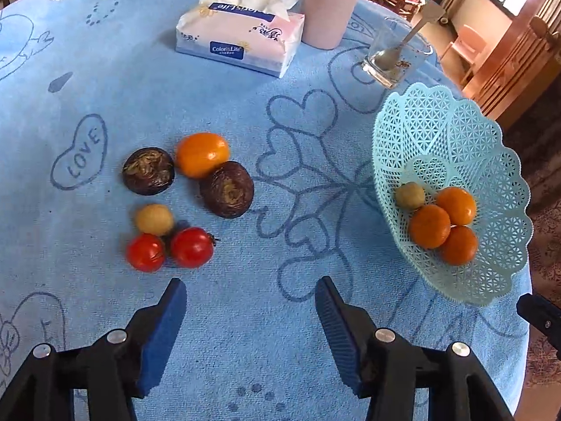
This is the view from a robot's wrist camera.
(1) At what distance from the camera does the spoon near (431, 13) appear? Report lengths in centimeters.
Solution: The spoon near (431, 13) sits about 22.3 cm away.
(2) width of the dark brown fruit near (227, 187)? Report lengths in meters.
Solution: 0.037 m
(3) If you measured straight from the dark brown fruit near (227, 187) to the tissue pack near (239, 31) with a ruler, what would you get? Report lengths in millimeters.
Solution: It's about 167 mm.
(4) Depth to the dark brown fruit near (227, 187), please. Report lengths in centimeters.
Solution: Around 19.1 cm.
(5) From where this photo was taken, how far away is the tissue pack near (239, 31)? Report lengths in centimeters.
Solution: 22.9 cm, roughly.
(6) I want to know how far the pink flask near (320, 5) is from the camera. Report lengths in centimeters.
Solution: 24.2 cm.
